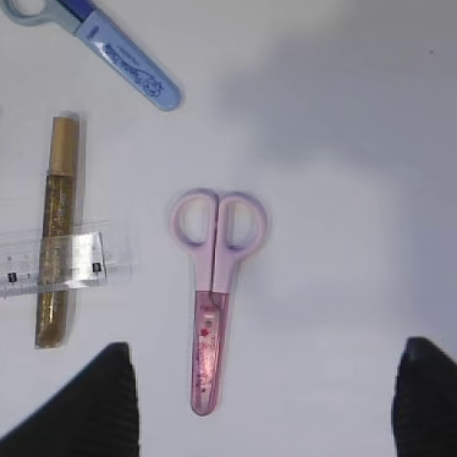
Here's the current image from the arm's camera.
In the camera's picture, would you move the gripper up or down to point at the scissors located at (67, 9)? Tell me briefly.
Nudge it up.

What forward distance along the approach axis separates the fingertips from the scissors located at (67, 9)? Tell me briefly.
25.8 cm ahead.

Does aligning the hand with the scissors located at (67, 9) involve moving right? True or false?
false

